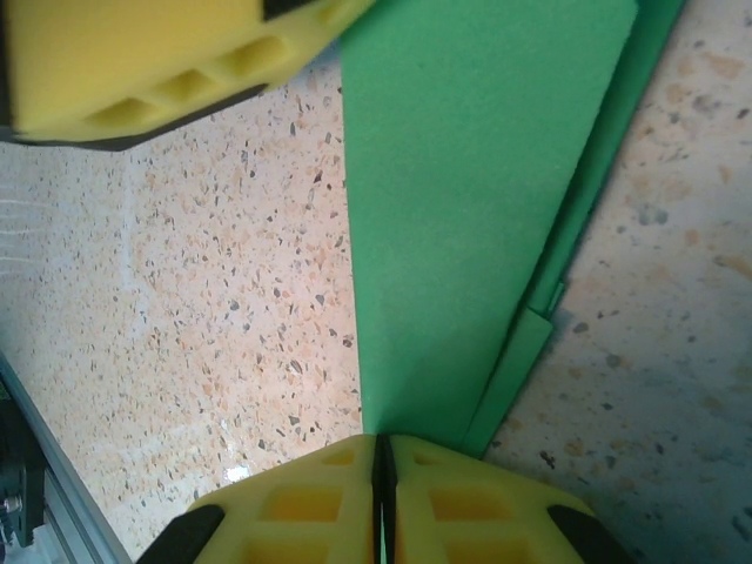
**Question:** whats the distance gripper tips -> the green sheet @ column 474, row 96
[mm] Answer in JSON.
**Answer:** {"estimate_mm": 69}

